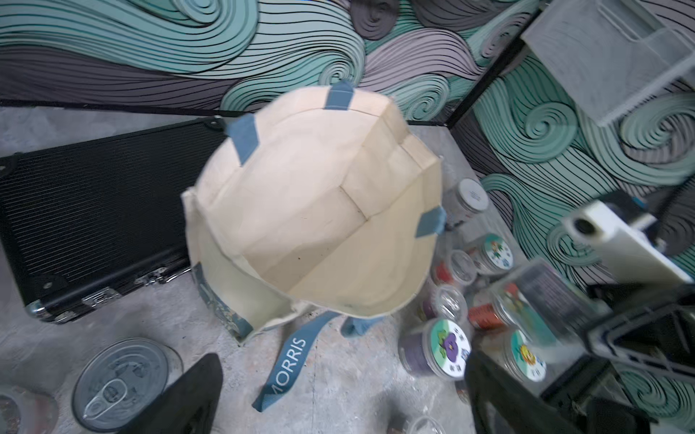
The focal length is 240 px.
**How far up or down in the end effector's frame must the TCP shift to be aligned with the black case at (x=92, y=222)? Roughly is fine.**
5 centimeters down

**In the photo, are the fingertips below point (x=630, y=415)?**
No

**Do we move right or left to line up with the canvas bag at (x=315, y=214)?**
Left

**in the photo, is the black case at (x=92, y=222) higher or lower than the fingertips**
Higher

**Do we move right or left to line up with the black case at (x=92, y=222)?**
Left

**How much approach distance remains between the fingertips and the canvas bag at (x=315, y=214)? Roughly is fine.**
Roughly 37 centimeters

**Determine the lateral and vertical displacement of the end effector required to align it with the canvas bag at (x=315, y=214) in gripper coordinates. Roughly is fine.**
6 centimeters left, then 12 centimeters down

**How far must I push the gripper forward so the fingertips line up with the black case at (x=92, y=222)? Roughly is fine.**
Roughly 21 centimeters

